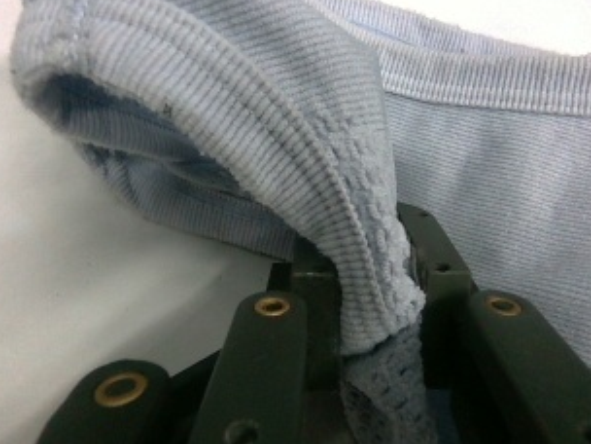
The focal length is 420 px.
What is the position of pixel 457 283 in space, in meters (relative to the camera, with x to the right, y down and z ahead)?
(0.031, 0.012, 0.079)

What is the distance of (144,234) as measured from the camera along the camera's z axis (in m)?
0.110

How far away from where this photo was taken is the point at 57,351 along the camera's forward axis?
94mm

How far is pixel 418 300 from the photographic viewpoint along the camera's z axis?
0.261ft

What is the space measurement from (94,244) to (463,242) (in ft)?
0.315

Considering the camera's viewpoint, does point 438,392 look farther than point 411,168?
No

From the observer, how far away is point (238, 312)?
73 mm

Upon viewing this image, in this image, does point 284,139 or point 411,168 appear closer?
point 284,139

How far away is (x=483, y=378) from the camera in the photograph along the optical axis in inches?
2.65

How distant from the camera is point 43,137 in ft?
0.381

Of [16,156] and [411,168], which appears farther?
[411,168]

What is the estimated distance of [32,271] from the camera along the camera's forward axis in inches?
3.95

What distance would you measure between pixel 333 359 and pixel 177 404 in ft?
0.103

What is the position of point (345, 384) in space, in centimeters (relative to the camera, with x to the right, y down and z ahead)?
(1.0, 3.3, 8.5)

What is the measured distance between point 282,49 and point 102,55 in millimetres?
32

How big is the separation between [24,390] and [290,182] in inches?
2.73

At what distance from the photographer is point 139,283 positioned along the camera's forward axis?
0.103m
